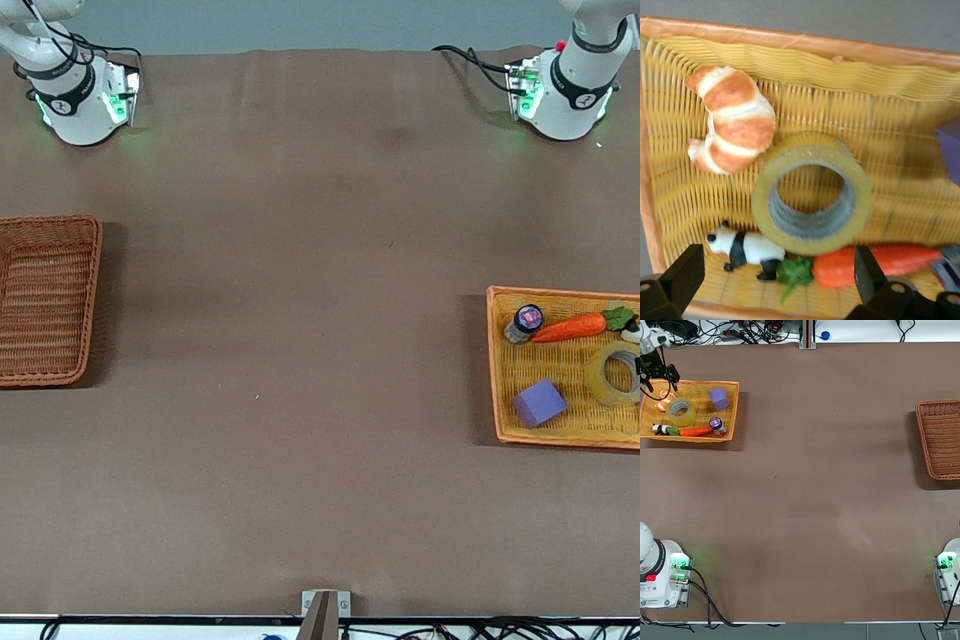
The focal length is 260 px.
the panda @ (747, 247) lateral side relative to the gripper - Left.
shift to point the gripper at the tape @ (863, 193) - 0.071 m right, 0.029 m up.
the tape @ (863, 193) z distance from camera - 0.230 m.
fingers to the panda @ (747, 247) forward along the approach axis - 0.115 m.
